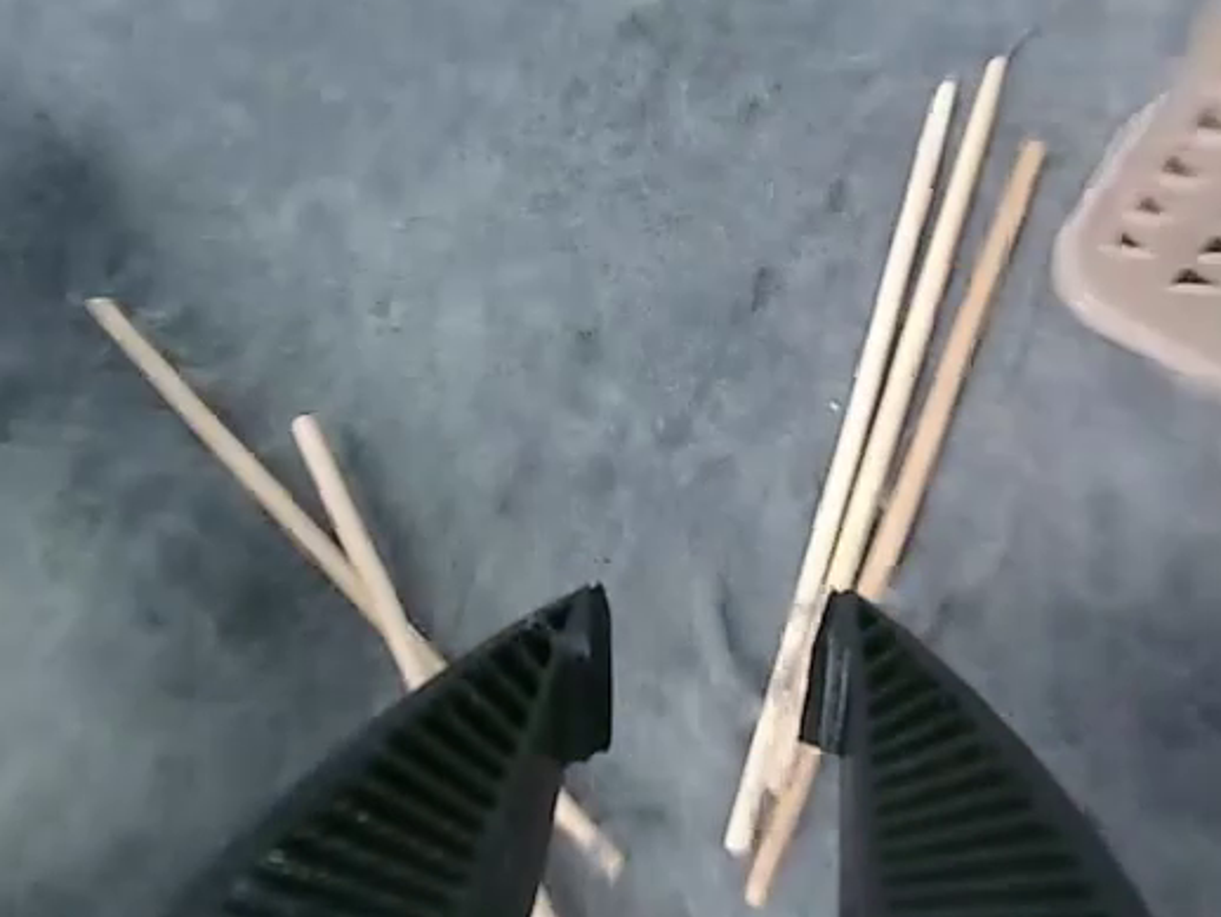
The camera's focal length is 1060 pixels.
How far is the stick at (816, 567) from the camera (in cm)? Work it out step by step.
Physical size ~ 20.1 cm
Edge pixels: (736, 854), (952, 80)
Size in pixels = sqrt((952 - 736)**2 + (854 - 80)**2) = 804 px
Distance = focal length * physical size / size in pixels = 1060 * 20.1 / 804 = 26.5 cm
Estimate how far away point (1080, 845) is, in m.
0.089
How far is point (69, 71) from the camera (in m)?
0.313
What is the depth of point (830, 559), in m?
0.249
